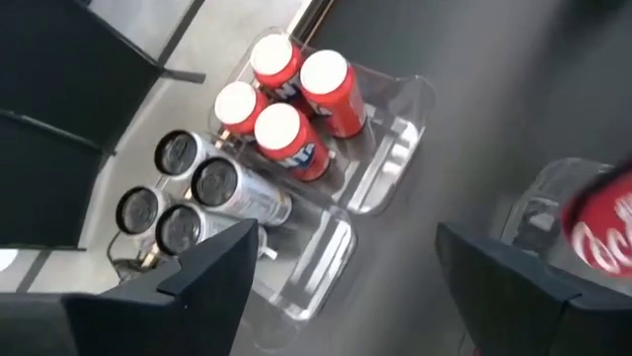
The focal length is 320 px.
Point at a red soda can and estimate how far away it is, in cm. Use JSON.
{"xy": [240, 100], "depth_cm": 37.9}
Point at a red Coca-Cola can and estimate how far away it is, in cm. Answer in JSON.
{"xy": [597, 227], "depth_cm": 22.4}
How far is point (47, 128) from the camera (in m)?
1.425
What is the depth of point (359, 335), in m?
0.404
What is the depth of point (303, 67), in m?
0.368
